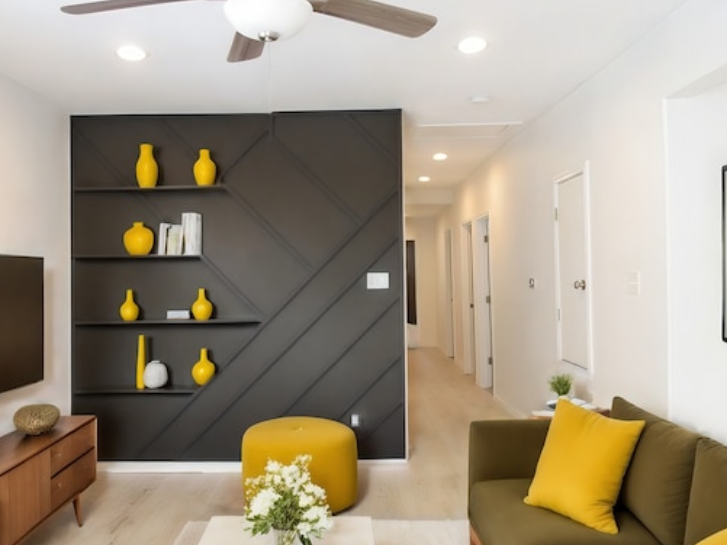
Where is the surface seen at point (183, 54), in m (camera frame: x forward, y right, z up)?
(3.36, -1.01, 1.22)

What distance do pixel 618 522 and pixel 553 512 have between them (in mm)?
243

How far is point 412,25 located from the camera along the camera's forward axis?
2.14 meters

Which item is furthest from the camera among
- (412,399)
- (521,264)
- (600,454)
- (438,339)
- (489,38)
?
(438,339)

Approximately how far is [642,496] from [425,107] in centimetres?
306

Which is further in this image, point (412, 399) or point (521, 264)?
point (412, 399)

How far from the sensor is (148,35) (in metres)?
3.08

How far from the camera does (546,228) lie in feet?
16.4

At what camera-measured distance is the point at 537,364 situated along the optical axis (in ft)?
17.4

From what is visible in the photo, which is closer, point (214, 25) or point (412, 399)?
point (214, 25)

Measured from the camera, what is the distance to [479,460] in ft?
10.1

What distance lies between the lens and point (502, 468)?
3068 millimetres

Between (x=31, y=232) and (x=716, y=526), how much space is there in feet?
13.0

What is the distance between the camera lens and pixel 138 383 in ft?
14.7

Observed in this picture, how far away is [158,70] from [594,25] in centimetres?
244

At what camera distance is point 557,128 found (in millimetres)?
4642

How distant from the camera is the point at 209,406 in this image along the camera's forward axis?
4.59 m

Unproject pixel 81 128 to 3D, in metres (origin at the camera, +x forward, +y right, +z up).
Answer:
(4.59, -2.16, 1.10)

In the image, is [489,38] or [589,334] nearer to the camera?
[489,38]

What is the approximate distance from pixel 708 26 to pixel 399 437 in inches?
128

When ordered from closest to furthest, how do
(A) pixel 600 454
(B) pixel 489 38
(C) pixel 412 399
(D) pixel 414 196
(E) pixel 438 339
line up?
(A) pixel 600 454, (B) pixel 489 38, (C) pixel 412 399, (D) pixel 414 196, (E) pixel 438 339

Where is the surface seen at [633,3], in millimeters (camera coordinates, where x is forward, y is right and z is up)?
(2868, 1238, 1239)

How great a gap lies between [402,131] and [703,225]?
8.31 ft
